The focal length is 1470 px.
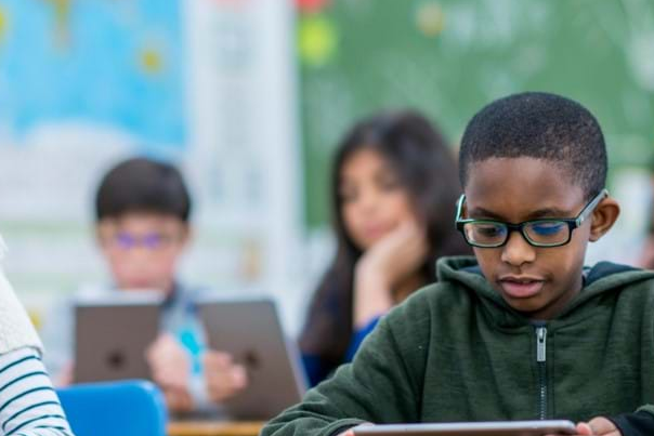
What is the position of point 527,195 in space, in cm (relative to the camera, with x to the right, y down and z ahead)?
(25, -3, 183)

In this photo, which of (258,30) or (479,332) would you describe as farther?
(258,30)

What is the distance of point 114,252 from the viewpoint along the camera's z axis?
3786 millimetres

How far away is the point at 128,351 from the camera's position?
3339 mm

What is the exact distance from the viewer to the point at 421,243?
344 cm

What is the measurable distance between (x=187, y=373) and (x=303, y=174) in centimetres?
247

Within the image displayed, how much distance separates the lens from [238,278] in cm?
553

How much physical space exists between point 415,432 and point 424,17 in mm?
4177

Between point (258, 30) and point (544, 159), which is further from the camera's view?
point (258, 30)

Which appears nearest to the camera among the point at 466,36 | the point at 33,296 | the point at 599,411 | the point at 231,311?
the point at 599,411

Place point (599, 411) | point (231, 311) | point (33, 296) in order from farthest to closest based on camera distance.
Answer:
point (33, 296) > point (231, 311) > point (599, 411)

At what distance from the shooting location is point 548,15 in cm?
537

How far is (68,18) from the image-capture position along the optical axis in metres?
4.83

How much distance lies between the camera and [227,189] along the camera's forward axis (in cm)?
546

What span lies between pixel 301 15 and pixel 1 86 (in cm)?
155

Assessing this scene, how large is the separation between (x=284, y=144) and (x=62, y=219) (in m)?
1.25

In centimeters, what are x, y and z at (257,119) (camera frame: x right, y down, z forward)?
(-27, -38, 563)

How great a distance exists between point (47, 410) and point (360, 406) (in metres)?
0.41

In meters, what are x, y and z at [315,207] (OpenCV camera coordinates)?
(-0.04, -0.04, 5.77)

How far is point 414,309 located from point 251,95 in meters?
3.69

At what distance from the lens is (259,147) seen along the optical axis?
5.63m

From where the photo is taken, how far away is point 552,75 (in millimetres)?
5361

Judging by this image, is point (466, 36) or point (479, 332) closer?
point (479, 332)
